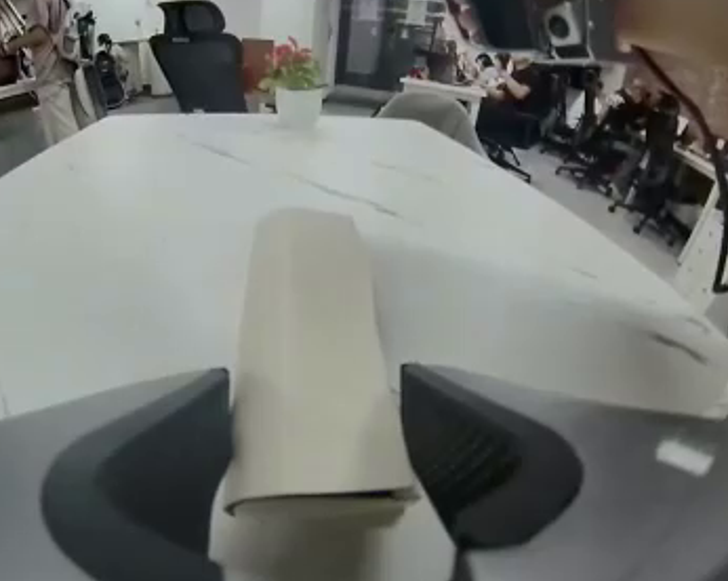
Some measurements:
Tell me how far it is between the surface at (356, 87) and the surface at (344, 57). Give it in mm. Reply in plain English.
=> The real-world distance between the surface at (356, 87) and the surface at (344, 57) is approximately 581 mm.
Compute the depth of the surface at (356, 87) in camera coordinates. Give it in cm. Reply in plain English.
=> Looking through the camera, the surface at (356, 87) is about 486.0 cm away.
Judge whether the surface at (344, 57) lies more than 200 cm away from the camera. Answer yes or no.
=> yes
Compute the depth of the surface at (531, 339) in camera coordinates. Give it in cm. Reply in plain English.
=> Seen from the camera, the surface at (531, 339) lies at a depth of 19.8 cm.
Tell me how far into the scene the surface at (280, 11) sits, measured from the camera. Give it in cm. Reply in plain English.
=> The distance between the lens and the surface at (280, 11) is 276.0 cm.
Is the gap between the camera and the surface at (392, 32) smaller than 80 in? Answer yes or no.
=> no
